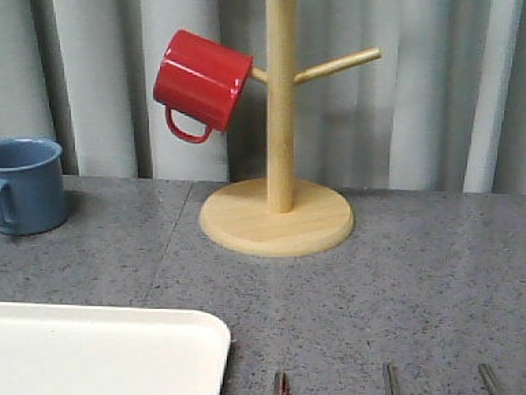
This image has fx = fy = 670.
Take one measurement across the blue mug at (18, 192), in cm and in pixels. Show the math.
Real span ~ 9.1 cm
Endpoints: (13, 139), (22, 234)
Span in pixels = sqrt((22 - 13)**2 + (234 - 139)**2) = 95 px
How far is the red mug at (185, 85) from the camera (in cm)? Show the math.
Real span ~ 6.7 cm
Endpoints: (157, 74), (233, 104)
Span in pixels = sqrt((233 - 157)**2 + (104 - 74)**2) = 82 px
Distance from the camera = focal length * real span / span in pixels = 670 * 6.7 / 82 = 54.7 cm
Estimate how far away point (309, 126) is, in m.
0.72
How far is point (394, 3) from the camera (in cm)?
65.5
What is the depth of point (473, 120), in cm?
70.6
